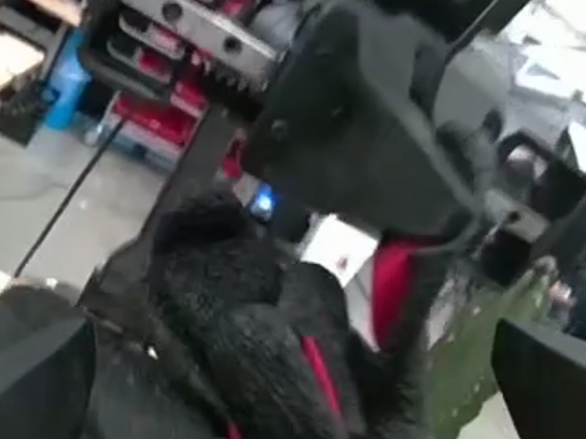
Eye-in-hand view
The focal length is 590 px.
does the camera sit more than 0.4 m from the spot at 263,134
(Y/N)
N

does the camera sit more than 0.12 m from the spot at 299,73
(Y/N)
Y

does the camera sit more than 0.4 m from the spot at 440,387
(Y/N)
Y

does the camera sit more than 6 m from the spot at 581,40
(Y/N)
N

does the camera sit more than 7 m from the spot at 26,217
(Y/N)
N

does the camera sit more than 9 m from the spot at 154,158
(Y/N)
N

